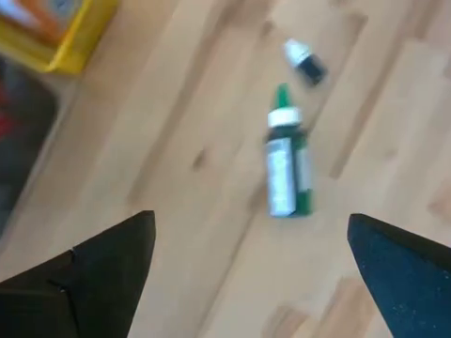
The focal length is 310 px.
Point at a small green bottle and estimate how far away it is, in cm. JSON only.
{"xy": [290, 189], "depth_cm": 25.8}
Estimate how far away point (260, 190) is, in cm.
29.4
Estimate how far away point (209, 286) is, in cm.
29.3
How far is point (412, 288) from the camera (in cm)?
7.6
